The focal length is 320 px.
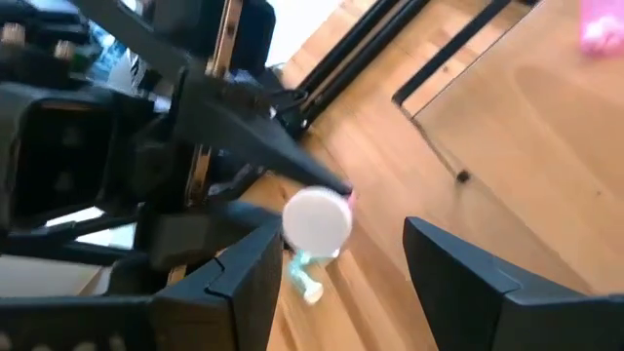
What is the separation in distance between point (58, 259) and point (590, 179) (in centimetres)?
66.8

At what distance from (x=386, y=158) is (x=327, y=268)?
0.168 m

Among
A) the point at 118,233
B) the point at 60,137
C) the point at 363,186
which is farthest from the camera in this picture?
the point at 118,233

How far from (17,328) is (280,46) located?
2.308 ft

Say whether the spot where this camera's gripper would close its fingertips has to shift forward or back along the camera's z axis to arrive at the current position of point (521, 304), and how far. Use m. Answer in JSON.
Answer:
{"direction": "back", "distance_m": 0.055}

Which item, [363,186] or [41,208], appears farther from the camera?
[363,186]

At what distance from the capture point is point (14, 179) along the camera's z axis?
0.106 metres

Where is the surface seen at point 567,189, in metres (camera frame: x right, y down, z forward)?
(0.138, 0.008, 0.174)

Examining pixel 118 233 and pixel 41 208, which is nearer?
pixel 41 208

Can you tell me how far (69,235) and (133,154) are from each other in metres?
0.473

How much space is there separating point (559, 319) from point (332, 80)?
1.654 ft

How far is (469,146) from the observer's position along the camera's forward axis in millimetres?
215

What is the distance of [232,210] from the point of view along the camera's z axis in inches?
6.63

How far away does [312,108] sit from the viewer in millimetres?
528

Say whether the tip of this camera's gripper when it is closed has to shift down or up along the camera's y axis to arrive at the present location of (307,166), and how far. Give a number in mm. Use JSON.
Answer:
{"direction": "up", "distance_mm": 23}

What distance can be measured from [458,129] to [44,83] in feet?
0.745

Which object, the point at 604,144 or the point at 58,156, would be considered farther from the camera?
the point at 604,144

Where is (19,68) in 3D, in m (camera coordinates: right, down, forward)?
(-0.101, -0.036, 0.106)

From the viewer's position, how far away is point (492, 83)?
217mm

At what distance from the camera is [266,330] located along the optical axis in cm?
8.5

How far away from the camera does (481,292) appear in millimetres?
65

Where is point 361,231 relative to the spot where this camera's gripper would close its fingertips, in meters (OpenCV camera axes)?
(0.046, 0.054, 0.303)

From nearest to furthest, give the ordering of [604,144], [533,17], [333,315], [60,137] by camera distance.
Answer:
[60,137] < [604,144] < [533,17] < [333,315]

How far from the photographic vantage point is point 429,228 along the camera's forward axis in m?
0.095

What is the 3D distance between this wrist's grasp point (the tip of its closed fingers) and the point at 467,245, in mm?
39

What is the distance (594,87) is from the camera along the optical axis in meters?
0.181

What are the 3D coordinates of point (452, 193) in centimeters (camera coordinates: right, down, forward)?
(15.3, 2.0, 35.8)
